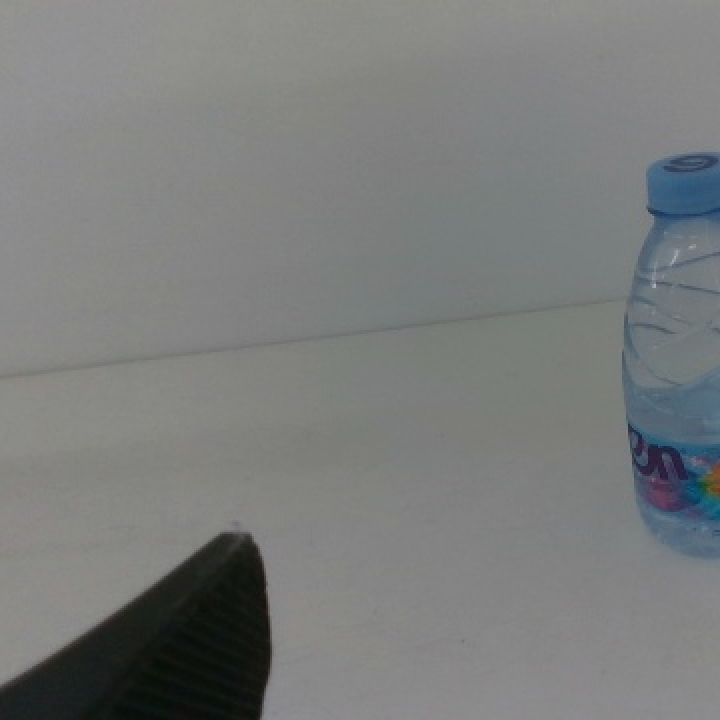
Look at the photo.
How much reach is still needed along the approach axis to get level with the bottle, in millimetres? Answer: 210 mm ahead.
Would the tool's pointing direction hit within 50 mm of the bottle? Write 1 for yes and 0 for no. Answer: 0
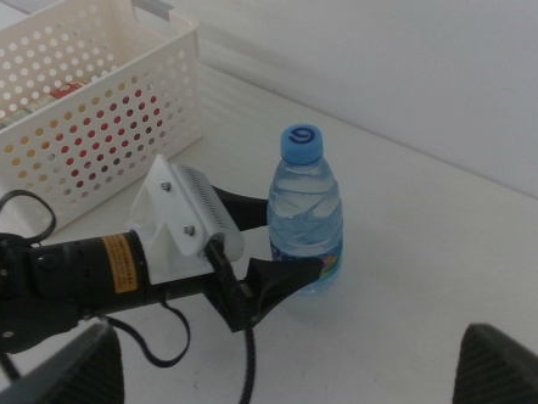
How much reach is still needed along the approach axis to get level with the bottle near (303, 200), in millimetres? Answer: 297 mm ahead.
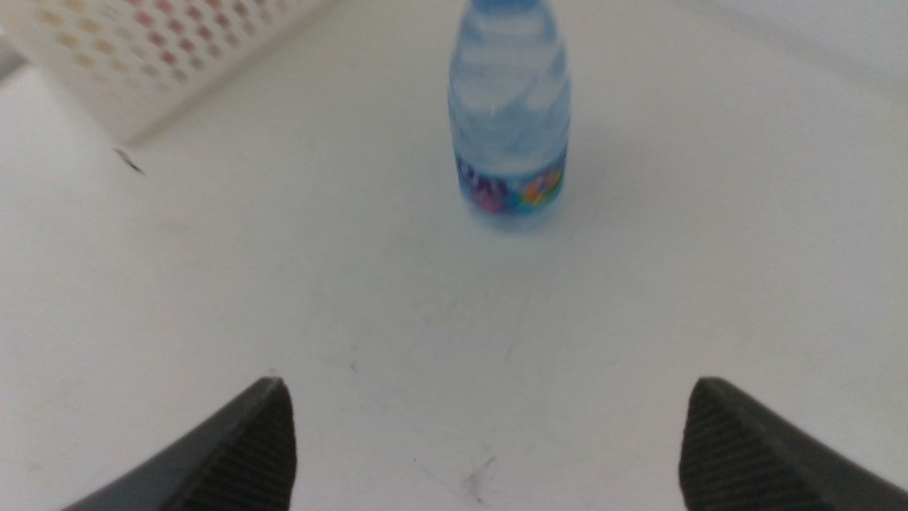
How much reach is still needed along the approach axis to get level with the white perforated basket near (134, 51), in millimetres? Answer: 323 mm ahead.
